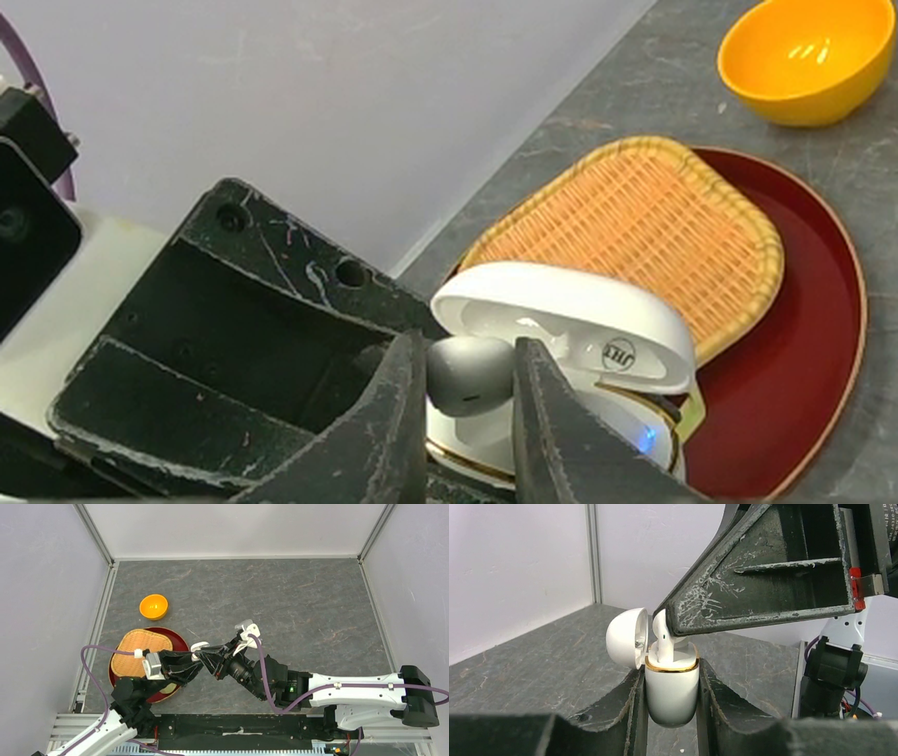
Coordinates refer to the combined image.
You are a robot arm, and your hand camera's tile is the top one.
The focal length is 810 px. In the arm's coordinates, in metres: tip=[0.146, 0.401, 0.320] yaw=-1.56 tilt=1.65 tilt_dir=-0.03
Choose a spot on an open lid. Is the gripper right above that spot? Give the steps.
Open lid: at (563, 327)
Going straight down, the gripper lands at: (476, 358)
Offset right in the image ~ 0.015 m
Offset up in the image ~ 0.006 m
Image right, in the arm's axes = (cos(yaw), sin(yaw)) = (cos(-1.56), sin(-1.56)) = (0.011, -1.000)
Image up, in the arm's axes = (-sin(yaw), cos(yaw)) = (1.000, 0.011)
Move = offset right * image right + offset up * image up = 0.015 * (0.011, -1.000) + 0.006 * (1.000, 0.011) = (0.006, -0.015) m
Target = tip + move = (0.146, 0.401) + (0.006, -0.015) = (0.152, 0.386) m
Length of the move = sqrt(0.006**2 + (-0.015)**2) = 0.016 m
Lined up (within 0.02 m)? 0.016 < 0.02, so yes
